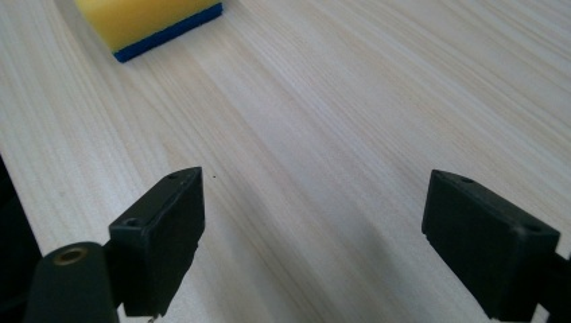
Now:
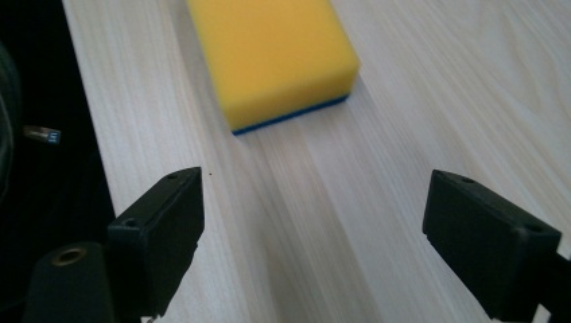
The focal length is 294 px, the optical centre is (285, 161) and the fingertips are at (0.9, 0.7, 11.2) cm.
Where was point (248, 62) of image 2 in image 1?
out of view
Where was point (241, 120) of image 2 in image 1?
[117, 37]
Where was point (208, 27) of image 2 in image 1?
out of view
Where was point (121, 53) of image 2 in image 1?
out of view
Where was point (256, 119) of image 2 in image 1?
[133, 34]
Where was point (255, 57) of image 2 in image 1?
out of view
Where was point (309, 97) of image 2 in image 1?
[178, 4]
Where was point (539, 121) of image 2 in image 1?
out of view
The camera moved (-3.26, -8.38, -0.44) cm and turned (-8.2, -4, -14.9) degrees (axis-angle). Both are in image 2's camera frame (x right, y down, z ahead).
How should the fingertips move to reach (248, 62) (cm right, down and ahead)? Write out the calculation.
Match in image 1: out of view, so can't triangulate
Depth ≈ 13.7 cm
Right of the camera = (x - centre x) · depth / focal length = (248 - 285) · 13.7 / 294 = -1.7 cm
Down from the camera = (y - centre y) · depth / focal length = (62 - 161) · 13.7 / 294 = -4.6 cm
Offset = (right, down, depth) - fingertips = (-1.7, -4.6, 13.7) - (0.9, 0.7, 11.2) = (-2.6, -5.3, 2.5) cm
Between the fingers? no
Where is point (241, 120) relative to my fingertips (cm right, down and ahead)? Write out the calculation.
Match in image 1: (117, 37)
Lens distortion: small
Without the rotation = (117, 37) rotated by (8.2, 4, 14.9) degrees = (175, -50)
Disparity in y = -50 - 120 = -170 px
Pixels from centre = -50 - 161 = -211 px
Depth = (focal length · move down - pixels from centre · move ahead) / disparity = (294 · (-8.38) - (-211) · (-0.44)) / (-170) = (-2463.72 - 92.84) / (-170) = -2556.56 / (-170) = 15.0 cm
Right of the camera = (x - centre x) · depth / focal length = (241 - 285) · 15.0 / 294 = -2.2 cm
Down from the camera = (y - centre y) · depth / focal length = (120 - 161) · 15.0 / 294 = -2.1 cm
Offset = (right, down, depth) - fingertips = (-2.2, -2.1, 15.0) - (0.9, 0.7, 11.2) = (-3.1, -2.8, 3.8) cm
Between the fingers? no
